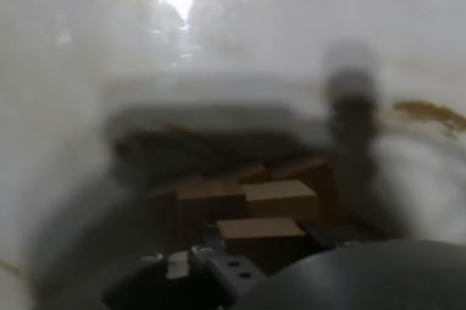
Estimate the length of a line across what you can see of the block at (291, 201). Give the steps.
Real span ≈ 3.0 cm
Edges: (247, 201), (317, 201)
Span in pixels = 317 − 247 = 70 px
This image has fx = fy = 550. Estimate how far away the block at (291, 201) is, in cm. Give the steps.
Depth = focal length × real span ÷ span in pixels = 550 × 3.0 ÷ 70 = 23.6 cm
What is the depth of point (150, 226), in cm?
29.4
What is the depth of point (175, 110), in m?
0.29
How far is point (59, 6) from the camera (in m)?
0.28
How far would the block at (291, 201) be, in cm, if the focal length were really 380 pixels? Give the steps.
Depth = focal length × real span ÷ span in pixels = 380 × 3.0 ÷ 70 = 16.3 cm
